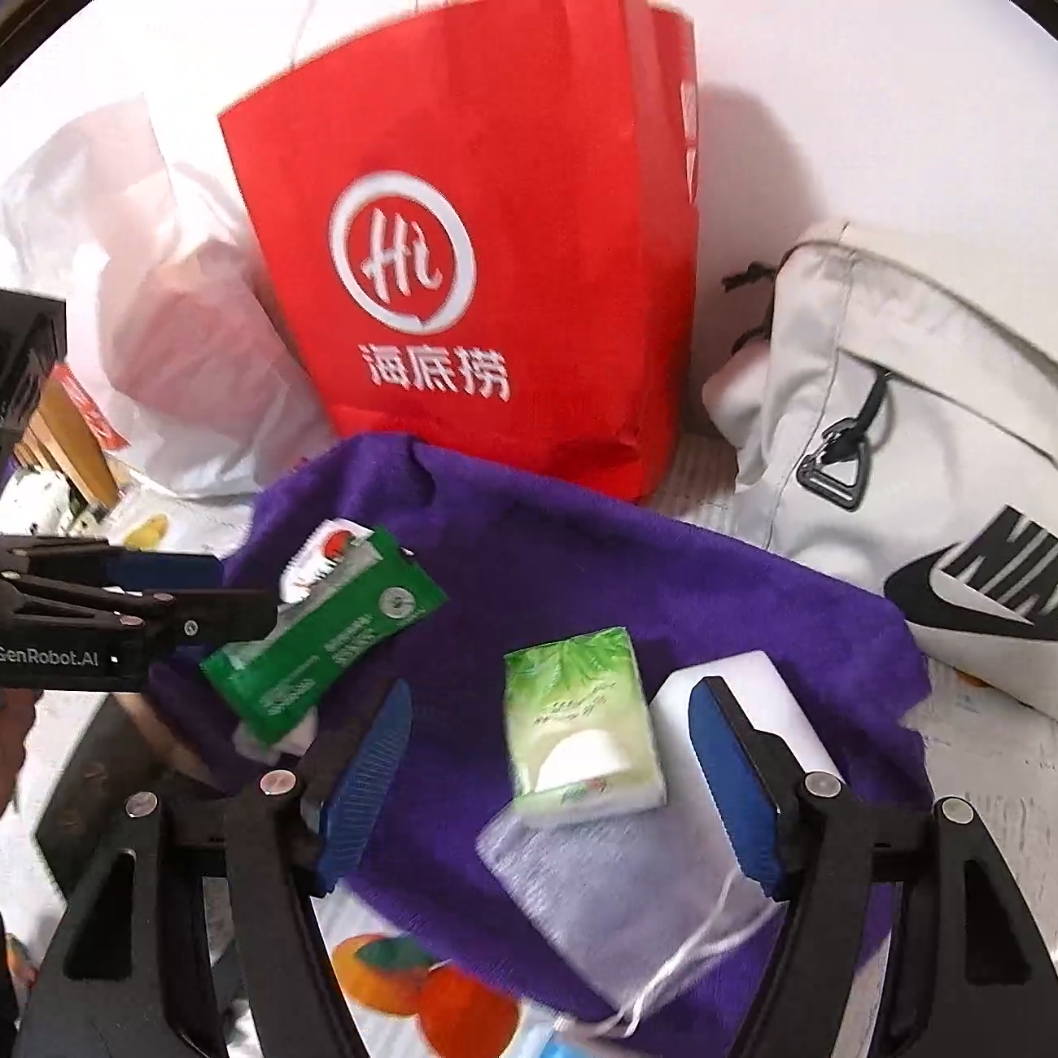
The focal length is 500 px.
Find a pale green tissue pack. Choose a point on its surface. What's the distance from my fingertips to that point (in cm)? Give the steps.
Where the fingertips would meet: pixel (554, 691), depth: about 12.9 cm
Pale green tissue pack: pixel (582, 747), depth: about 16.7 cm
Forward = object depth - fingertip depth = 16.7 - 12.9 = 3.8 cm
Right of the fingertips: about 1.0 cm
Down from the fingertips: about 3.2 cm
Total distance = sqrt(forward^2 + right^2 + down^2) = sqrt(3.8^2 + 1.0^2 + 3.2^2) = 5.1 cm
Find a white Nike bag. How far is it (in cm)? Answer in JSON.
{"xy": [953, 439], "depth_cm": 15.2}
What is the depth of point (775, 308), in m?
0.198
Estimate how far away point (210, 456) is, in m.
0.293
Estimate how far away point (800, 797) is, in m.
0.070
